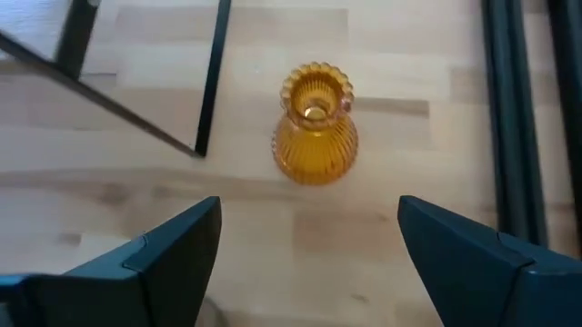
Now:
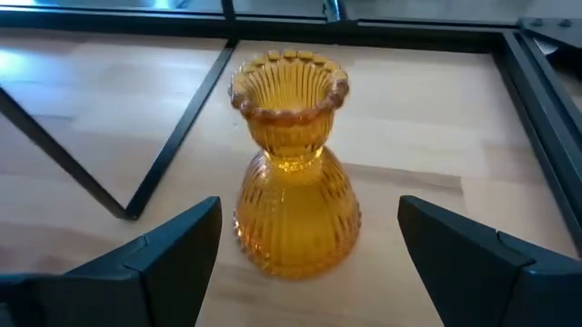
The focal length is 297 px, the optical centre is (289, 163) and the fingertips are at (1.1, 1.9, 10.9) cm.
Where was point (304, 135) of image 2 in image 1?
[326, 125]
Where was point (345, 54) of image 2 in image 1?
out of view
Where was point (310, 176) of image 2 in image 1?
[330, 133]
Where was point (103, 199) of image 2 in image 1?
[176, 145]
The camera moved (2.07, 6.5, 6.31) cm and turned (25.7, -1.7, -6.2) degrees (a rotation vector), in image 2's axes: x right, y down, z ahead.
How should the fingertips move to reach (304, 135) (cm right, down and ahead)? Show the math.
In image 1: (326, 125)
Lens distortion: small
With the camera's turn undone = (326, 125) rotated by (-25.7, 1.7, 6.2) degrees = (334, 267)
Disparity in y = 267 − 135 = 132 px
Pixels from centre = 267 − 163 = 104 px
Depth = (focal length × move down − pixels from centre × move ahead) ÷ disparity = (297 × 6.5 − 104 × 6.31) ÷ 132 = (1930.5 − 656.24) ÷ 132 = 1274.26 ÷ 132 = 9.7 cm
Right of the camera = (x − centre x) × depth ÷ focal length = (304 − 289) × 9.7 ÷ 297 = 0.5 cm
Down from the camera = (y − centre y) × depth ÷ focal length = (135 − 163) × 9.7 ÷ 297 = -0.9 cm
Offset = (right, down, depth) − fingertips = (0.5, -0.9, 9.7) − (1.1, 1.9, 10.9) = (-0.6, -2.8, -1.2) cm
Would closing now pinch that exact spot? no
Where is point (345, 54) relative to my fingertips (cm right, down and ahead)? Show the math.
In image 1: out of view, so can't triangulate
Estimated depth ≈ 27.2 cm
Right of the camera = (x − centre x) × depth ÷ focal length = (345 − 289) × 27.2 ÷ 297 = 5.1 cm
Down from the camera = (y − centre y) × depth ÷ focal length = (54 − 163) × 27.2 ÷ 297 = -10.0 cm
Offset = (right, down, depth) − fingertips = (5.1, -10.0, 27.2) − (1.1, 1.9, 10.9) = (4.0, -11.9, 16.3) cm
Would closing now pinch that exact spot? no
